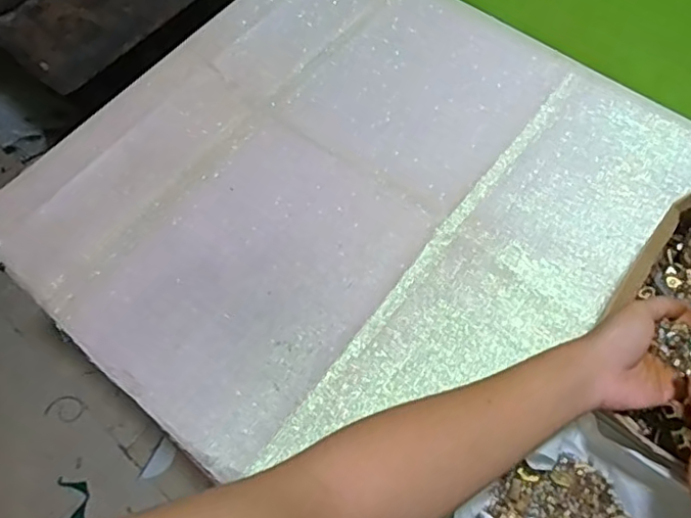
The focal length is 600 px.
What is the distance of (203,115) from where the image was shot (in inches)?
28.62

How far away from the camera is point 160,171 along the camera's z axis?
70.9 cm

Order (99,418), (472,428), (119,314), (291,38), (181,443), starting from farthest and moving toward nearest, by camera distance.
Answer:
(99,418) > (291,38) > (119,314) > (181,443) > (472,428)

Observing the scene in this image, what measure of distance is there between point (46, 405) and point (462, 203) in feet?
3.869

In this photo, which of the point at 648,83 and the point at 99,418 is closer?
the point at 648,83

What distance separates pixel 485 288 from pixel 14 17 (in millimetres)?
745

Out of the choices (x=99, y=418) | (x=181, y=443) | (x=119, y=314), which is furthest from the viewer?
(x=99, y=418)

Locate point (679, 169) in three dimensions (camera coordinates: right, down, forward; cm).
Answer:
(36.4, -9.9, 61.9)

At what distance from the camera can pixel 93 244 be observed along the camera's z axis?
27.02 inches

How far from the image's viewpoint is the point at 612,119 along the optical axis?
0.659 m

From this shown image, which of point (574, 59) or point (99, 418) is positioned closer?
point (574, 59)

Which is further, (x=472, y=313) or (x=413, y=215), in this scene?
(x=413, y=215)

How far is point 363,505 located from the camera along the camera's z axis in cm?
33.7

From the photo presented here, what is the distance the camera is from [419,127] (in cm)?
69.4

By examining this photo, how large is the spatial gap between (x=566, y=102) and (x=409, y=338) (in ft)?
1.107

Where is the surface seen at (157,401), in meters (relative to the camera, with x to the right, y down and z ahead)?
(-0.174, 0.130, 0.606)

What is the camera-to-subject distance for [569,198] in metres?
0.629

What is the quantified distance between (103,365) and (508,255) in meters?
0.417

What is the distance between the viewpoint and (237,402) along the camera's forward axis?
594mm

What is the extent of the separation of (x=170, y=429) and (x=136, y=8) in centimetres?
58.6

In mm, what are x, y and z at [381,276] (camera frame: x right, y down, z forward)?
(40, 15, 626)

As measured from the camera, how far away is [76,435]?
1421mm

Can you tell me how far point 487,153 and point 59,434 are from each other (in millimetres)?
1191
